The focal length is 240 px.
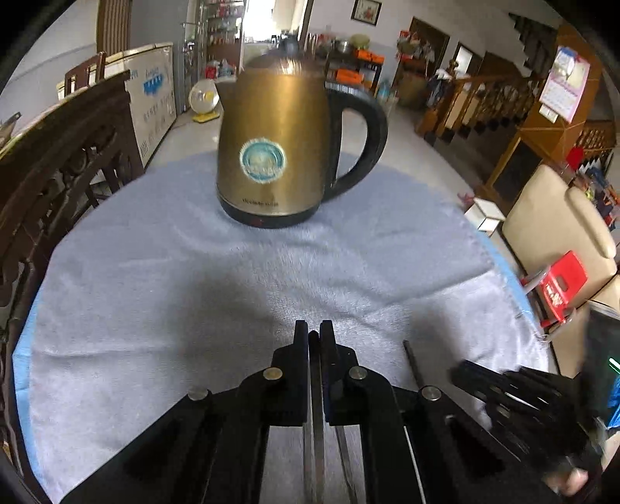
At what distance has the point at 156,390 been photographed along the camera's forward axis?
0.171 m

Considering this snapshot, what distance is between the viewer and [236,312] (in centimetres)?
23.5

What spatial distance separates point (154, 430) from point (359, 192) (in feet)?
1.349

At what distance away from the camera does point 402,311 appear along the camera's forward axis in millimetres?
266

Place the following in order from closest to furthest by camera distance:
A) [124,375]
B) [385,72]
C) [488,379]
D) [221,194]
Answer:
1. [488,379]
2. [124,375]
3. [221,194]
4. [385,72]

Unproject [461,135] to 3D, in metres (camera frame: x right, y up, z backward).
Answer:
(1.903, 1.641, -2.202)

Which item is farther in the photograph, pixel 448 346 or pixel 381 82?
pixel 381 82

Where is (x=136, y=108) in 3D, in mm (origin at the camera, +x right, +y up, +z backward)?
(-1092, 996, -949)

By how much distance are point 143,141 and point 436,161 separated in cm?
262.7

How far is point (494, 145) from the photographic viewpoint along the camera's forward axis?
1.869m

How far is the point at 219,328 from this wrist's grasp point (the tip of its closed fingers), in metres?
0.131

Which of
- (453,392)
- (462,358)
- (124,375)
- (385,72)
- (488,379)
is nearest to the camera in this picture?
(488,379)

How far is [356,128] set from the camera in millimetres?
2156

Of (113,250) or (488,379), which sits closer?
(488,379)

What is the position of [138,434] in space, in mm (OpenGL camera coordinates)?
(-163, -159, -138)

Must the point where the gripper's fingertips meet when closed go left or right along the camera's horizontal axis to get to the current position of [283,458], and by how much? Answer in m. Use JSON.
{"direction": "left", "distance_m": 0.023}

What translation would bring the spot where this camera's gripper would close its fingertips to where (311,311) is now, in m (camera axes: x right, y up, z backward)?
(0.003, -0.013, -0.119)

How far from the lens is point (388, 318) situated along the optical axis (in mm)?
258

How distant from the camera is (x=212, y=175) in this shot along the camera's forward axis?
0.362 m

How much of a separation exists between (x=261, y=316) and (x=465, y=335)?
262mm

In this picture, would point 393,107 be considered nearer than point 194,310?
No

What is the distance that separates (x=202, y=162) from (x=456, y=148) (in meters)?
2.812

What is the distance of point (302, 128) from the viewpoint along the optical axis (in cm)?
23.1

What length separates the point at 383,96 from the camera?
3347mm

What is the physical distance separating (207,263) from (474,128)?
348.7 cm

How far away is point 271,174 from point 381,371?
0.245 meters

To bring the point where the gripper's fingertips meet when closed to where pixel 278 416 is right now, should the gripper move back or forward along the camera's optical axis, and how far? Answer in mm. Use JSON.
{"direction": "back", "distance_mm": 71}
